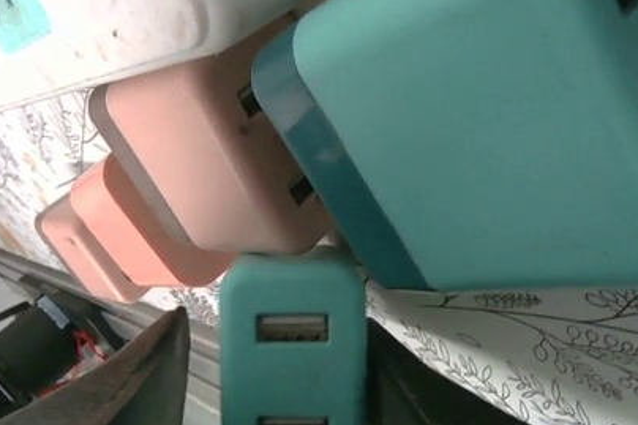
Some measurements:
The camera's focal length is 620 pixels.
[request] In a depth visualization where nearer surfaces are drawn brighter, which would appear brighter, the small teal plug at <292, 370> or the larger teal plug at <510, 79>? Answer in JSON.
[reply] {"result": "the larger teal plug"}
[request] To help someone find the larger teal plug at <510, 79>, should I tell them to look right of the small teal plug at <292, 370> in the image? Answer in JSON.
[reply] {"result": "yes"}
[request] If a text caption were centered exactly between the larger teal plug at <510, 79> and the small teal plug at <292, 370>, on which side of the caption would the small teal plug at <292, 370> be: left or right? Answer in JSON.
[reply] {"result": "left"}
